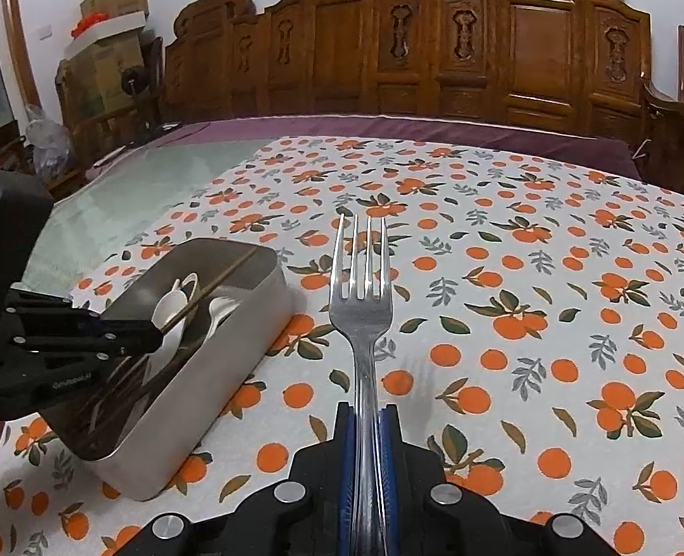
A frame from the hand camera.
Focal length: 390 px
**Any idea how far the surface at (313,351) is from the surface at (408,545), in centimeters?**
22.3 cm

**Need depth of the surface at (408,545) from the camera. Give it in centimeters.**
6.3 cm

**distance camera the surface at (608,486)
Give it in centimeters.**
16.1 cm

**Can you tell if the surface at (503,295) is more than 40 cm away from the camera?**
no

